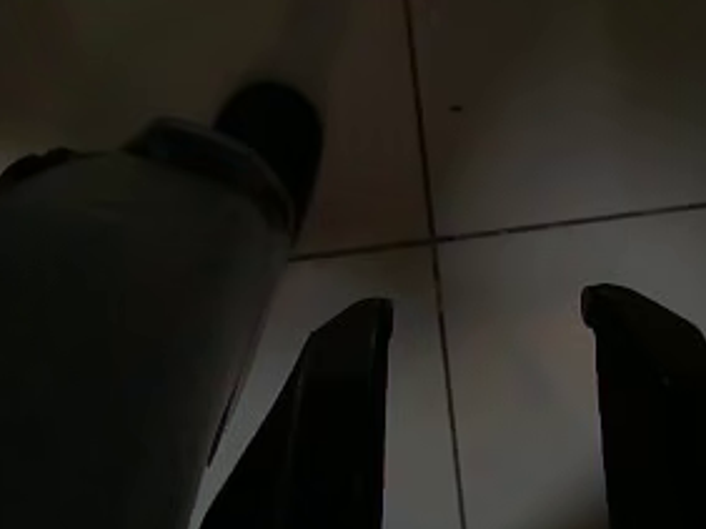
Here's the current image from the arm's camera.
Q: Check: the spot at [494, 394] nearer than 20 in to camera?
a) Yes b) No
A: b
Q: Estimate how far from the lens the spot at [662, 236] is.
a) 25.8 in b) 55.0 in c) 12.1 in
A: a
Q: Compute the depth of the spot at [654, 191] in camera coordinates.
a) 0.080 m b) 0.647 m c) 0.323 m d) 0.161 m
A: b
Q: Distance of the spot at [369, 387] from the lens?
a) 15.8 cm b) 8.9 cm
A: b
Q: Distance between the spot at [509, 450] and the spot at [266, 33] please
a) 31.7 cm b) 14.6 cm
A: a
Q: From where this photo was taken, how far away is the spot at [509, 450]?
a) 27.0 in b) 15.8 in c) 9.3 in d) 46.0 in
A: a
